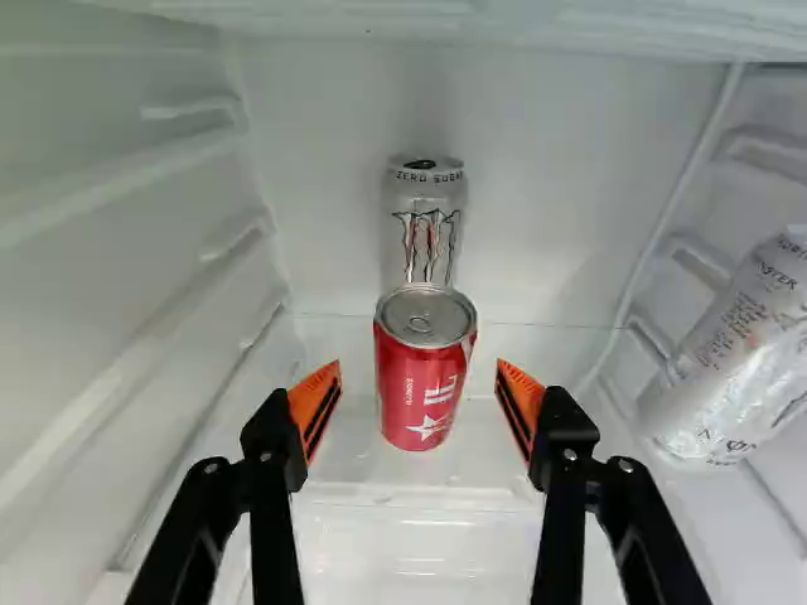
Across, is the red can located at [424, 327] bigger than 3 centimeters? yes
